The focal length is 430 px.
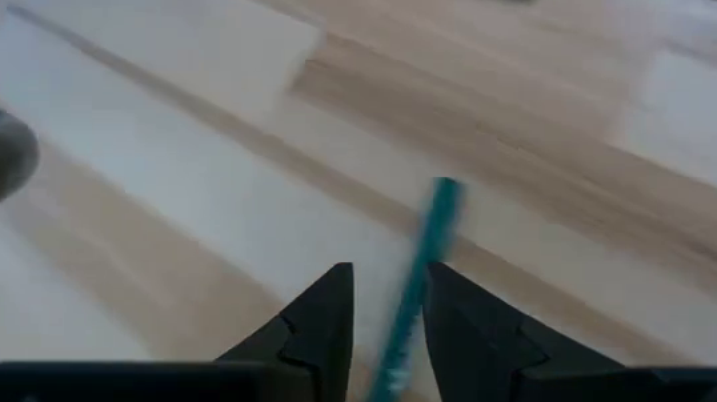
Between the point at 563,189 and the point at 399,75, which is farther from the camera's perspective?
the point at 399,75

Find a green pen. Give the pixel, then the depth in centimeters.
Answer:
(435, 224), 12.3 centimeters

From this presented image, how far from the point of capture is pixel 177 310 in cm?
13.7

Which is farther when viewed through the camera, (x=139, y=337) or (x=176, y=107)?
(x=176, y=107)

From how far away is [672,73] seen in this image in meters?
0.123

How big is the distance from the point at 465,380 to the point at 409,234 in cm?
5.6

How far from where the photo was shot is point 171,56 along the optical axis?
0.543 feet

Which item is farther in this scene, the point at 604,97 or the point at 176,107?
the point at 176,107

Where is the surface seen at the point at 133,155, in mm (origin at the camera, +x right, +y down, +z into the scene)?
(-83, -17, 157)

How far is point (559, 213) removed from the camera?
119 mm

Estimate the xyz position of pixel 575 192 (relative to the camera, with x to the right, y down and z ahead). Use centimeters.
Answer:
(6.0, -0.2, 12.0)

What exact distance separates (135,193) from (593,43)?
0.519 feet

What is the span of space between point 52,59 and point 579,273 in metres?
0.215

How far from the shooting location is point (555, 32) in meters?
0.133

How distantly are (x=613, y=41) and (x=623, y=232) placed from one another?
2.26 inches

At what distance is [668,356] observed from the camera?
4.15 inches

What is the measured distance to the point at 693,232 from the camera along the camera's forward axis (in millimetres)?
111

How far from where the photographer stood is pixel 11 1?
196 millimetres
